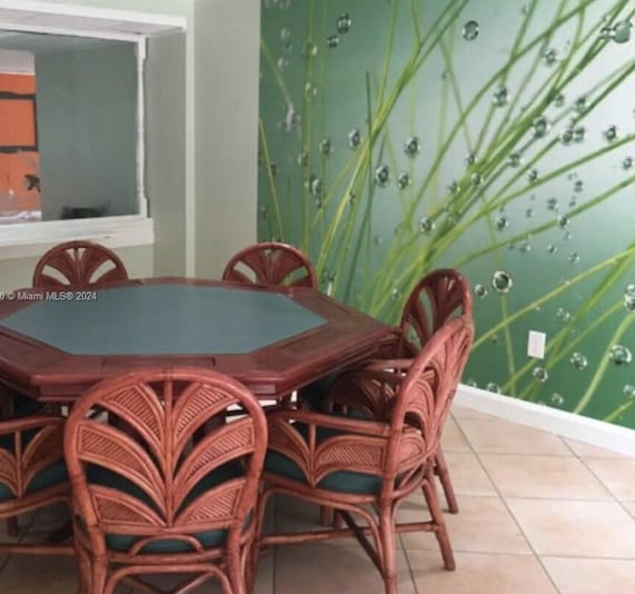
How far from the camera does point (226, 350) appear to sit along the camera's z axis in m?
2.24

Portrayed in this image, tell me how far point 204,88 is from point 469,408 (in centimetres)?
271

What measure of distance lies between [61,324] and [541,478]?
2007 mm

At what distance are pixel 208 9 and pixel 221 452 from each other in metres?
3.81

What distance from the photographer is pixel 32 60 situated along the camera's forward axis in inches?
193

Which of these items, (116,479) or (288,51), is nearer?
(116,479)

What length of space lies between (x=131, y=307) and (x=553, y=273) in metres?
1.90

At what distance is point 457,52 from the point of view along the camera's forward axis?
12.2 ft

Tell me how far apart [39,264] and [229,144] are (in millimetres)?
1919

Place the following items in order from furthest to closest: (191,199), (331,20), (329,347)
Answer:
(191,199) → (331,20) → (329,347)

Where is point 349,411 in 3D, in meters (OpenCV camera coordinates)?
(0.11, 0.40, 2.64)

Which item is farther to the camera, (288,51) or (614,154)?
(288,51)

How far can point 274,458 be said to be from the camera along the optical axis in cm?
222

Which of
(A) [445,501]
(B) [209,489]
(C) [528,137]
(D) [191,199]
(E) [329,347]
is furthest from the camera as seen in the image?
(D) [191,199]

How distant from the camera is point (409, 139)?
3992mm

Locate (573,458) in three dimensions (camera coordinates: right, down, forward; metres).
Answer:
(1.13, 0.71, 3.36)

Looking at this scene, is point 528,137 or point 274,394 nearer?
point 274,394

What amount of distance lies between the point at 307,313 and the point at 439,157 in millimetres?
1469

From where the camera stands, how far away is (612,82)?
10.5ft

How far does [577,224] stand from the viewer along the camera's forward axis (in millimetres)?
3378

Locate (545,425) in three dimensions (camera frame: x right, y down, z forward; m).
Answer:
(1.09, 0.61, 3.63)

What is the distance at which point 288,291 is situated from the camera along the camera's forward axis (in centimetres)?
317

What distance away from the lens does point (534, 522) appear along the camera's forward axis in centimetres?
281
